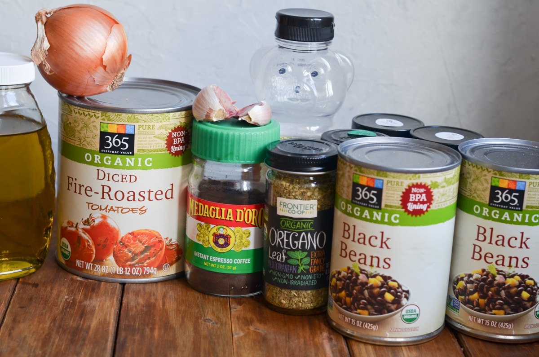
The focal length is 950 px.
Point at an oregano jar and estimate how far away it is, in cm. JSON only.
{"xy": [298, 224], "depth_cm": 62.1}
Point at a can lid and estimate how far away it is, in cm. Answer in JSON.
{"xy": [140, 97], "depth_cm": 67.7}
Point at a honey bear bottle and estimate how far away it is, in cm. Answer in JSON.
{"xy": [302, 73], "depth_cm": 74.5}
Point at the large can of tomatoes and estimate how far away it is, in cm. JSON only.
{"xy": [124, 182], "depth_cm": 64.9}
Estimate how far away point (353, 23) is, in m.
0.790
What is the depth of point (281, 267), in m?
0.632
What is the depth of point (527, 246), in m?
0.602
